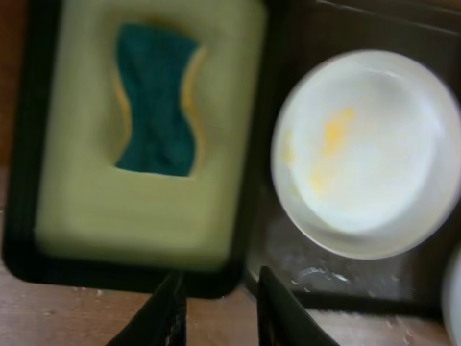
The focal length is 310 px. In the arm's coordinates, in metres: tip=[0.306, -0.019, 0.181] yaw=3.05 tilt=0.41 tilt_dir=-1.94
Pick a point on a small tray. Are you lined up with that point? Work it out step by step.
Small tray: pixel (459, 42)
Spot straight below the gripper: (198, 198)
Gap right in the image ≈ 0.259 m
Gap up in the image ≈ 0.155 m
Image right, in the arm's axes = (cos(yaw), sin(yaw)) = (cos(3.05), sin(3.05)) = (-0.996, 0.091)
Image up, in the arm's axes = (-sin(yaw), cos(yaw)) = (-0.091, -0.996)
Move = gap right · image right + gap up · image up = 0.259 · (-0.996, 0.091) + 0.155 · (-0.091, -0.996) = (-0.272, -0.131) m
New position = tip + move = (0.306, -0.019) + (-0.272, -0.131) = (0.034, -0.150) m
Length of the move = √((-0.272)² + (-0.131)²) = 0.302 m
Lined up (within 0.02 m)? 0.302 ≥ 0.02, so no
